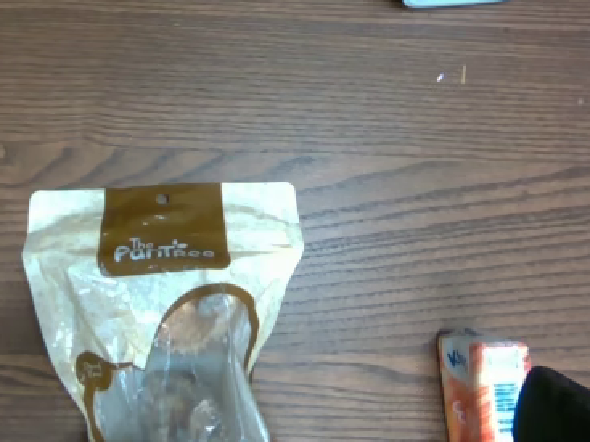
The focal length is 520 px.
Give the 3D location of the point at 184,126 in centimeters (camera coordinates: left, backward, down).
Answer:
(6.8, -31.4, -5.8)

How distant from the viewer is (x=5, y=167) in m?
0.28

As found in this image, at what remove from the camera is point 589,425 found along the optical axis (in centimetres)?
7.3

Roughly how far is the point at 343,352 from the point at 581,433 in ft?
0.81

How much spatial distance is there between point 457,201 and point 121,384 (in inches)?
9.02

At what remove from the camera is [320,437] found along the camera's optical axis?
30.6 cm

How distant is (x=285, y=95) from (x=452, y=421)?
215mm

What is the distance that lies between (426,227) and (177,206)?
15.4cm

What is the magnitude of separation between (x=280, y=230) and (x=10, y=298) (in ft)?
0.52

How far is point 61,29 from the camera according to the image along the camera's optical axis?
1.001 ft

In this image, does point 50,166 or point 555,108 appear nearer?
point 50,166

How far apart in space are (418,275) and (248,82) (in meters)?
0.16

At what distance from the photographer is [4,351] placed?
271 mm

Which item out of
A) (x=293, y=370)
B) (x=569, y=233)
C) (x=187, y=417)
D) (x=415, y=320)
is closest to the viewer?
(x=187, y=417)

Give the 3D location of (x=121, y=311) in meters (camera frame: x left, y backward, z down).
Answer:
(0.090, -0.260, 0.047)

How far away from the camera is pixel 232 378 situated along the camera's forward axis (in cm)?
27.5

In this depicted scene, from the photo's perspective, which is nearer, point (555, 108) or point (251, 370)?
point (251, 370)

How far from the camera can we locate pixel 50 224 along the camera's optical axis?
0.28m

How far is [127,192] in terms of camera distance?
298mm

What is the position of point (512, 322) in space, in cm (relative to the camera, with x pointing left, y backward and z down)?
(-13.0, -34.3, 6.2)

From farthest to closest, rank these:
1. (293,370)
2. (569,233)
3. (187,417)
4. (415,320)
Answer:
(569,233), (415,320), (293,370), (187,417)

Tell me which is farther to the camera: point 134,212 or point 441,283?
point 441,283

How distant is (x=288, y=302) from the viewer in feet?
1.03
